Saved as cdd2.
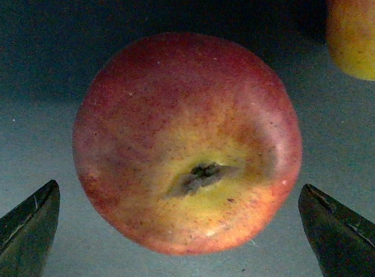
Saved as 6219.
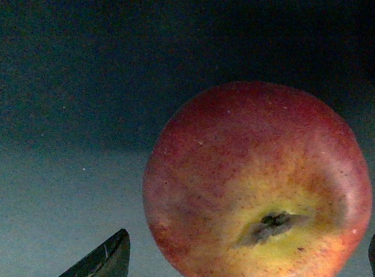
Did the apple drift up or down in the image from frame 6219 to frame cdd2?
Up.
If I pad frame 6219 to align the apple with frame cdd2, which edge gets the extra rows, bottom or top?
Bottom.
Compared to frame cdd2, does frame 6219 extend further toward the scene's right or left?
Left.
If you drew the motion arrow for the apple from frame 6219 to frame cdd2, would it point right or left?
Left.
